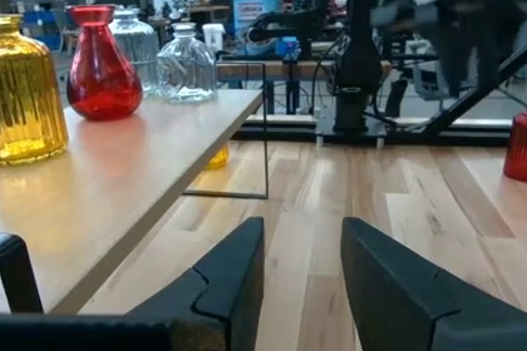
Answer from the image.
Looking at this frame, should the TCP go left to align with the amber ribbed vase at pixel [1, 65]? Yes
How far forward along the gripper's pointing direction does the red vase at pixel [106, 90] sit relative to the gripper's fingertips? About 27.1 centimetres
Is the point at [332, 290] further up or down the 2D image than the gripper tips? Down
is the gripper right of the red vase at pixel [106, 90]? Yes
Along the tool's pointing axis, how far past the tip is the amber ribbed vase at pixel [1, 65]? About 15.7 centimetres
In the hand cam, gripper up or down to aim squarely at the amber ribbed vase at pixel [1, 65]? Up
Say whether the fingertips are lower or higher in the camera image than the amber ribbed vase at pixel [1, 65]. Lower
